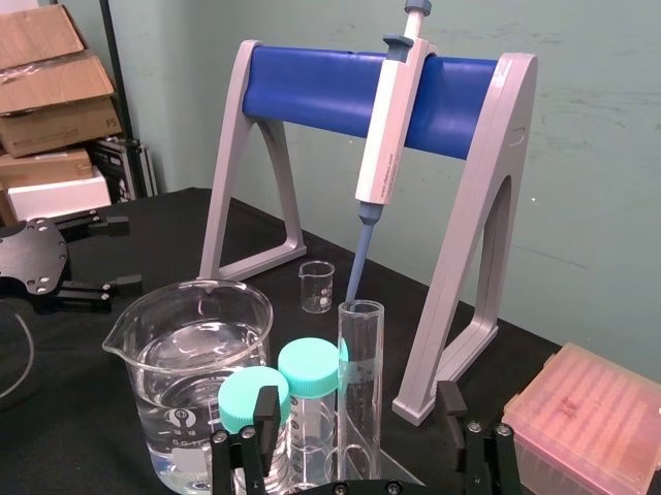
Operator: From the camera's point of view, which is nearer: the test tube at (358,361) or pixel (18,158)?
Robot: The test tube at (358,361).
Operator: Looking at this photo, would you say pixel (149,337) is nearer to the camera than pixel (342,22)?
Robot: Yes.
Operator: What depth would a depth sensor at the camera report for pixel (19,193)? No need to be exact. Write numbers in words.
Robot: One hundred forty-four centimetres.
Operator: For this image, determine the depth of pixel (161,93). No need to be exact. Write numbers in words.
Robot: One hundred forty-three centimetres.
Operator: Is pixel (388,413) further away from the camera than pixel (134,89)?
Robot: No.
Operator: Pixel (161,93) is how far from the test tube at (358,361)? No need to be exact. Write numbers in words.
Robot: One hundred fifty-four centimetres.
